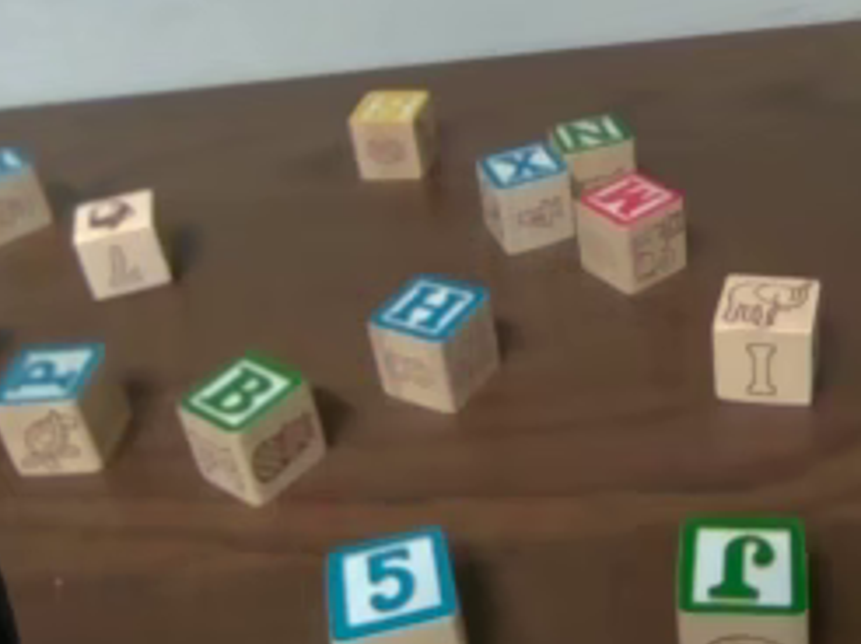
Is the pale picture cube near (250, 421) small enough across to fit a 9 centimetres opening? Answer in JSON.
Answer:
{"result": true}
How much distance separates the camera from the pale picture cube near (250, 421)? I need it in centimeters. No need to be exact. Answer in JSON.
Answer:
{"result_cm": 33}
